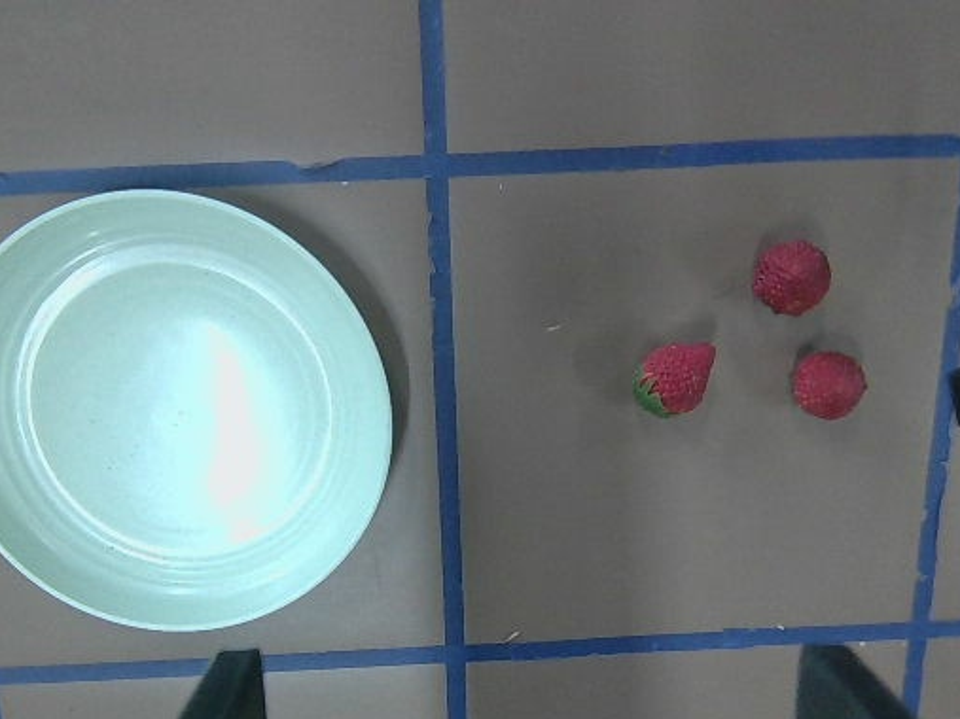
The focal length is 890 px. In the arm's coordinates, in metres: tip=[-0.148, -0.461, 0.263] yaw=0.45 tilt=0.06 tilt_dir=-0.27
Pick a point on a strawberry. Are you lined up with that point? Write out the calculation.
Strawberry: at (671, 379)
Spot straight below the gripper: (476, 394)
Gap right in the image ≈ 0.086 m
Gap up in the image ≈ 0.011 m
Image right, in the arm's axes = (cos(yaw), sin(yaw)) = (cos(0.45), sin(0.45)) = (0.900, 0.435)
Image up, in the arm's axes = (-sin(yaw), cos(yaw)) = (-0.435, 0.900)
Move = gap right × image right + gap up × image up = 0.086 × (0.900, 0.435) + 0.011 × (-0.435, 0.900) = (0.073, 0.047) m
New position = tip + move = (-0.148, -0.461) + (0.073, 0.047) = (-0.075, -0.414) m
Length of the move = √(0.073² + 0.047²) = 0.087 m
Lined up (within 0.02 m)? 0.087 ≥ 0.02, so no
